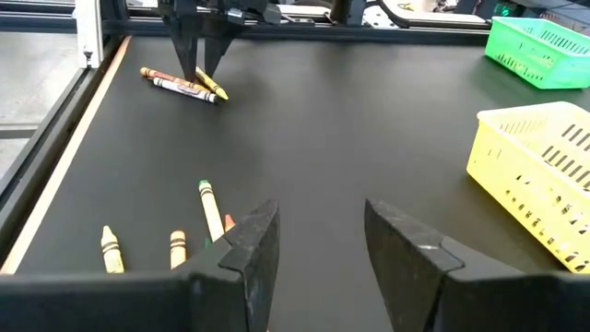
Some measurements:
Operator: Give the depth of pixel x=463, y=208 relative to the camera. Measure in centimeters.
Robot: 24.5
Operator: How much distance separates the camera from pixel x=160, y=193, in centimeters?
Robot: 22.6
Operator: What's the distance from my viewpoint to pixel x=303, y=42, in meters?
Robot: 0.481
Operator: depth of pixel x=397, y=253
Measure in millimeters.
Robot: 75
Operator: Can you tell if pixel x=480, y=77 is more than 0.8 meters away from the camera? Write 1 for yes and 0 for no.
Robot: 0
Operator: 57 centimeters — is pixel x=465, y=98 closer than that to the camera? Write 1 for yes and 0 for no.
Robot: 1
